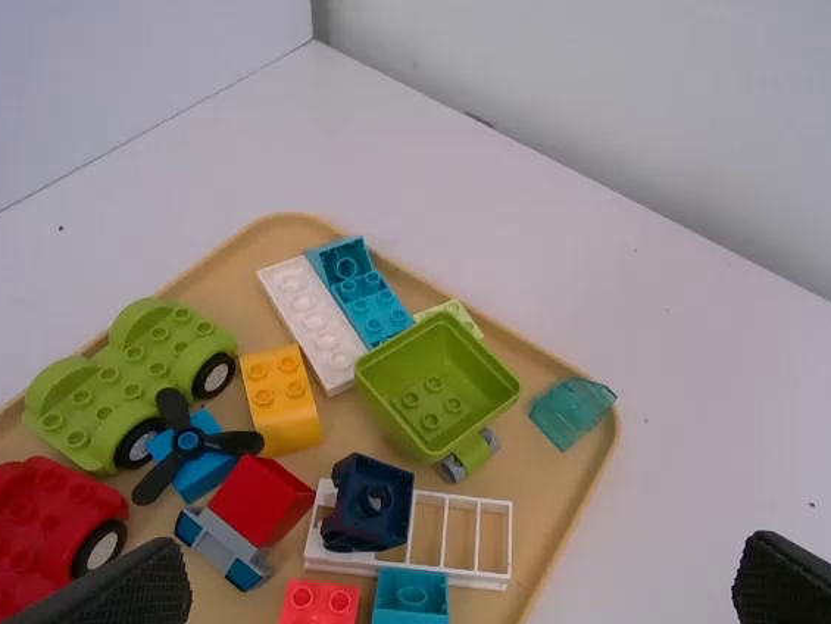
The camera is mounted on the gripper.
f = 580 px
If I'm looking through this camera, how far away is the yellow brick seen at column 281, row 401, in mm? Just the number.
295

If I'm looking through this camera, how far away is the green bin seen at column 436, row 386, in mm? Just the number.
313

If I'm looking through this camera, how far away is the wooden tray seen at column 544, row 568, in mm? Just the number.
288

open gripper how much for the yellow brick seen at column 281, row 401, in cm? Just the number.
3

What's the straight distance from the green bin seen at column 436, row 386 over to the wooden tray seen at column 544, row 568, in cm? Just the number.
11

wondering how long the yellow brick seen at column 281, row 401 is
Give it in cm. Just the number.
6

